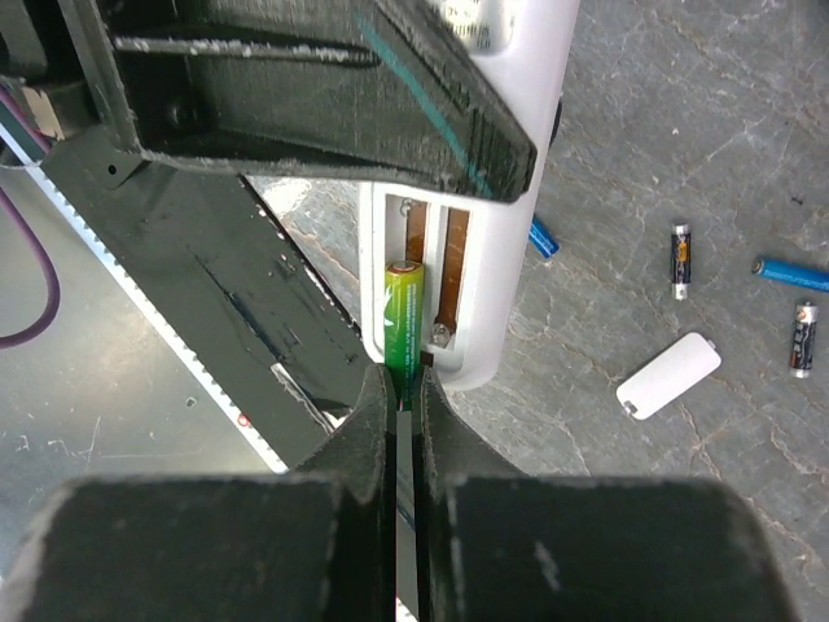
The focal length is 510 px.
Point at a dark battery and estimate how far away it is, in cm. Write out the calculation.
Pixel: (807, 311)
Opposite edges: (799, 378), (808, 302)
Size in pixels = √((808 - 799)² + (378 - 302)²) = 77 px
Actual size ≈ 4.4 cm
Depth = focal length · actual size / size in pixels = 510 · 4.4 / 77 = 29.1 cm
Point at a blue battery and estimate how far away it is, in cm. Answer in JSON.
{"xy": [779, 271], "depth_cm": 27.0}
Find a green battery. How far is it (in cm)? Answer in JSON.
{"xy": [404, 275], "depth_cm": 12.6}
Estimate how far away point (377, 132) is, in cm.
10.1
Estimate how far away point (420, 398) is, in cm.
12.2
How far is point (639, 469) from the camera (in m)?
0.330
